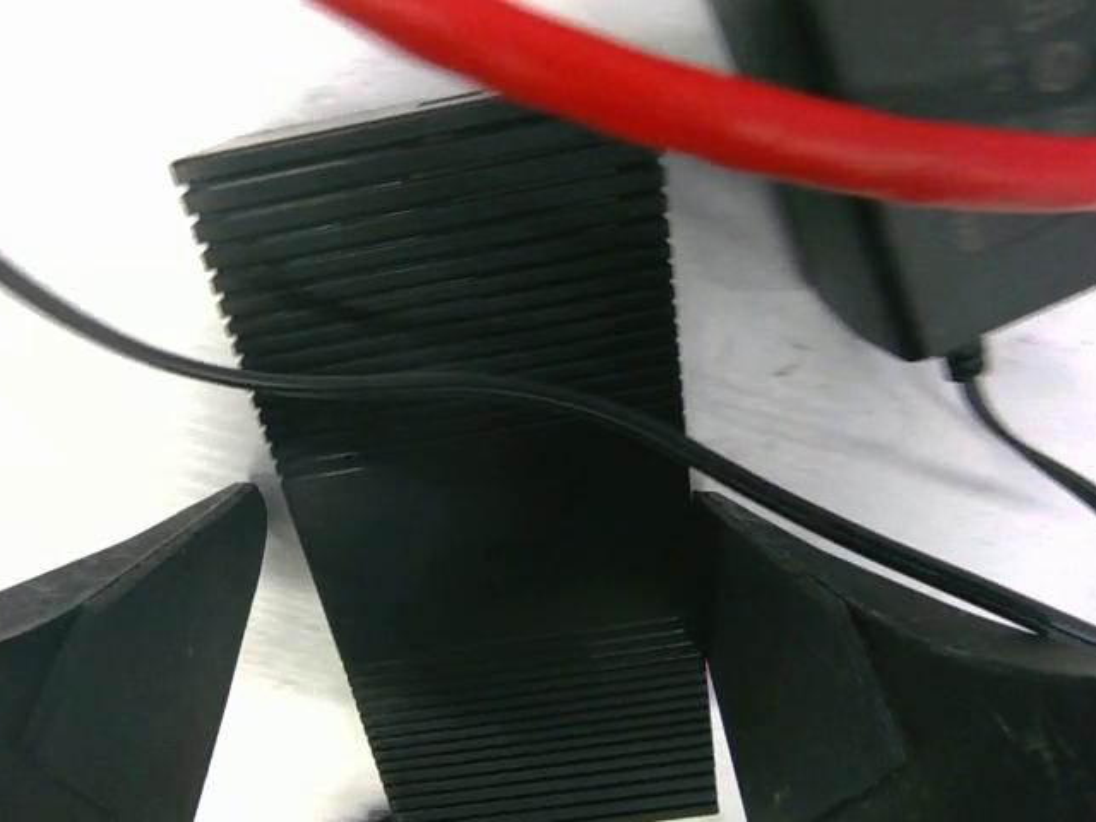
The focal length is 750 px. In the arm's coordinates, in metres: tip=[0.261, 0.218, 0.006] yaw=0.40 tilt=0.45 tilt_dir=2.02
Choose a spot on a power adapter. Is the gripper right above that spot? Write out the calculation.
Power adapter: at (1064, 67)
Going straight down, the gripper lands at: (470, 500)
Gap right in the image ≈ 0.068 m
Gap up in the image ≈ 0.080 m
Image right, in the arm's axes = (cos(yaw), sin(yaw)) = (cos(0.40), sin(0.40)) = (0.921, 0.389)
Image up, in the arm's axes = (-sin(yaw), cos(yaw)) = (-0.389, 0.921)
Move = gap right × image right + gap up × image up = 0.068 × (0.921, 0.389) + 0.080 × (-0.389, 0.921) = (0.032, 0.100) m
New position = tip + move = (0.261, 0.218) + (0.032, 0.100) = (0.293, 0.318) m
Distance to move = √(0.032² + 0.100²) = 0.105 m
Lined up (within 0.02 m)? 0.105 ≥ 0.02, so no
